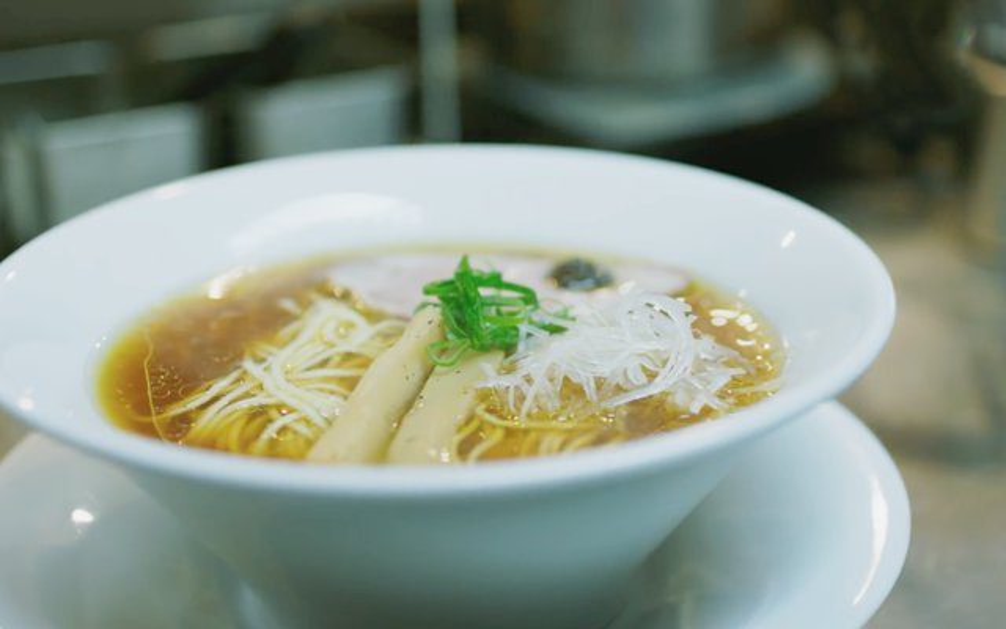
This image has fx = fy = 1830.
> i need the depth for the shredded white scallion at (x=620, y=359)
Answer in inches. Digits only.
17.2
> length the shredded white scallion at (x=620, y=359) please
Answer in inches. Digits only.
2.4
